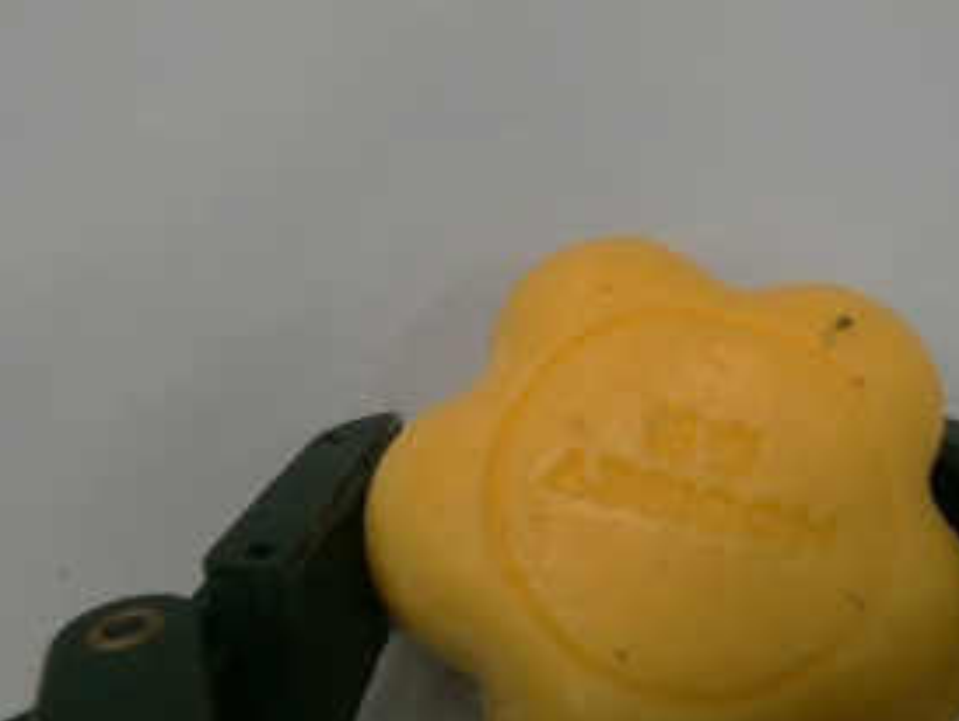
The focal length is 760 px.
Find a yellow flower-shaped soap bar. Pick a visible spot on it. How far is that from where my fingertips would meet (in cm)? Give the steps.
Where the fingertips would meet: at (635, 470), depth ~ 11.4 cm
Yellow flower-shaped soap bar: at (666, 551), depth ~ 6.5 cm
Forward = object depth - fingertip depth = 6.5 - 11.4 = -4.9 cm
Right of the fingertips ~ -0.1 cm
Down from the fingertips ~ 0.4 cm
Straight-line distance = sqrt(forward**2 + right**2 + down**2) = sqrt((-4.9)**2 + (-0.1)**2 + 0.4**2) = 4.9 cm
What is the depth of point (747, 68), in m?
0.13
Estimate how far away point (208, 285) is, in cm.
12.0
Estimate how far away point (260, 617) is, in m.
0.07
